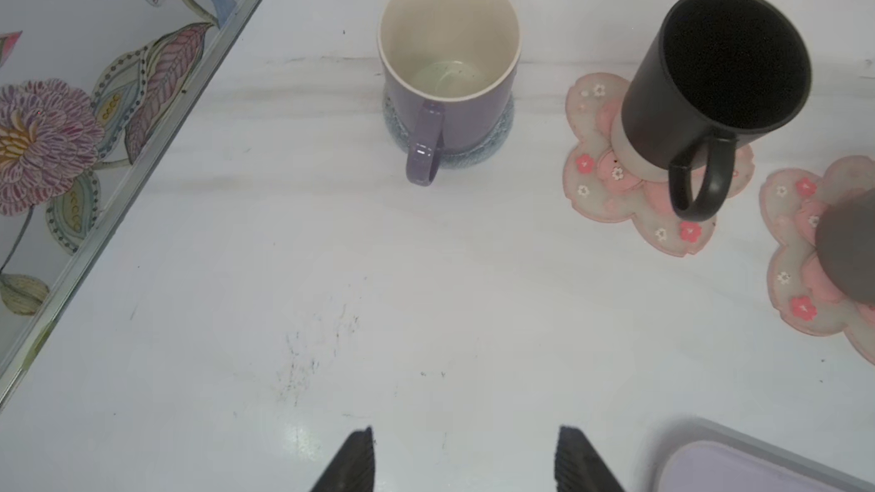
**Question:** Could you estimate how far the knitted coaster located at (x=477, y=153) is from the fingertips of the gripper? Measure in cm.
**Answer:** Measured from the fingertips, the knitted coaster located at (x=477, y=153) is 24.7 cm away.

